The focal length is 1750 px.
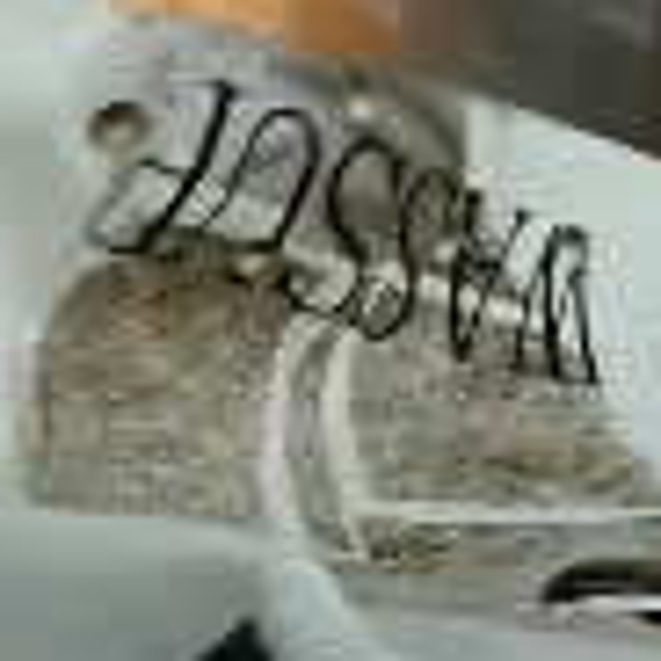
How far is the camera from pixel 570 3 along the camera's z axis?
23.03 inches

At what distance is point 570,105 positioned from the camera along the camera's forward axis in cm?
58.5

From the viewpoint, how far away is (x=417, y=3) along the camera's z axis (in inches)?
21.51

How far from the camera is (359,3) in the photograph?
0.533 meters

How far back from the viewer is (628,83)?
600mm

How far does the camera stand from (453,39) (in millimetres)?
558

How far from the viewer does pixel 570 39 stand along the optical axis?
0.585 meters
